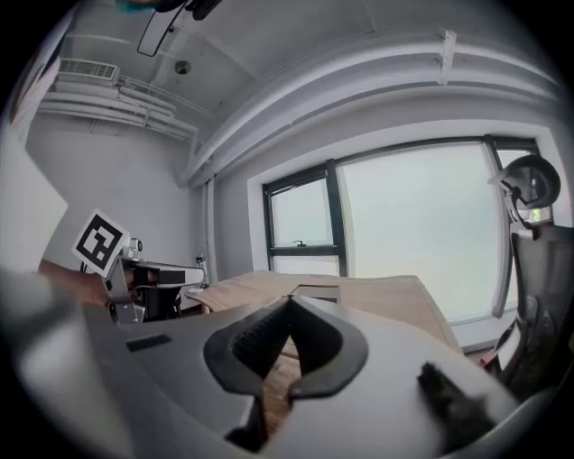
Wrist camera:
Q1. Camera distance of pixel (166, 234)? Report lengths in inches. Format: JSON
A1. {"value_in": 63.8}

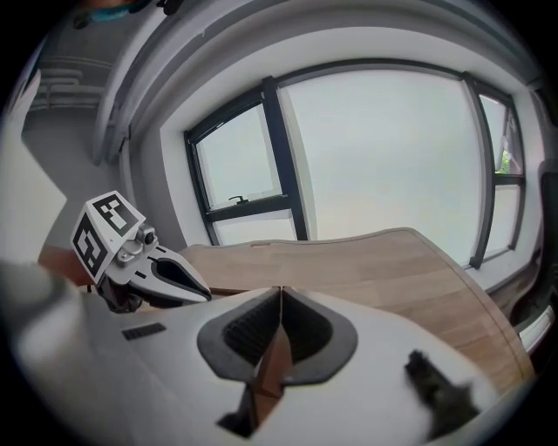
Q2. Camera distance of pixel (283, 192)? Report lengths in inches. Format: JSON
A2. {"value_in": 34.1}

